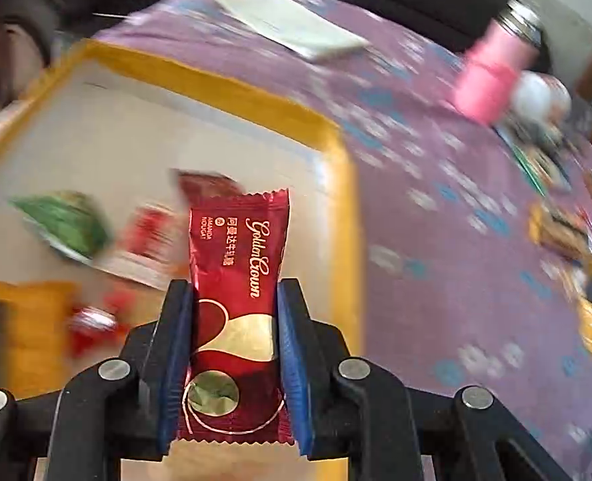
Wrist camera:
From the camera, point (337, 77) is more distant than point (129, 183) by 171 mm.
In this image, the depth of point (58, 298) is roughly 179 mm.
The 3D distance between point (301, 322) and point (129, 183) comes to 206 mm.
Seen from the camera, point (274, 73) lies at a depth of 405 mm.
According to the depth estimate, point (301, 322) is 98 mm from the camera.
